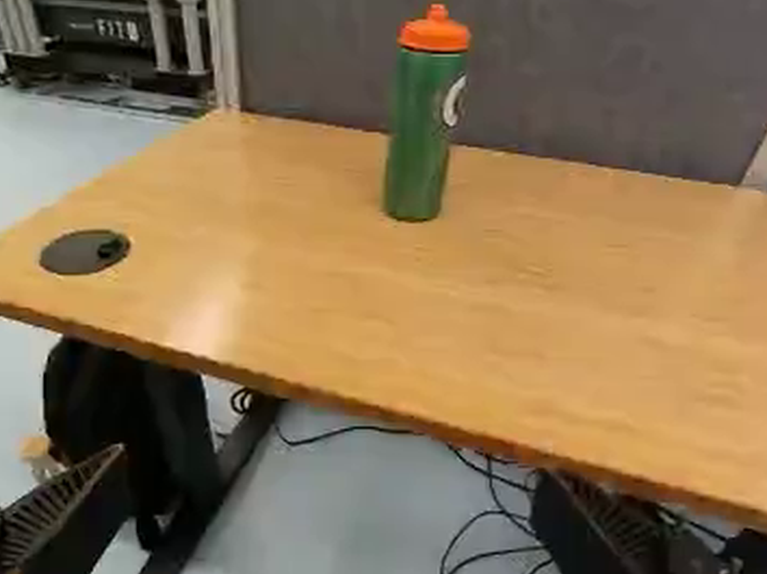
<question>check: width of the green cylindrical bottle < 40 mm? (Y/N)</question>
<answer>N.</answer>
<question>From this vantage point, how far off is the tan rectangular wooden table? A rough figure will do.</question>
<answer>507 mm.</answer>
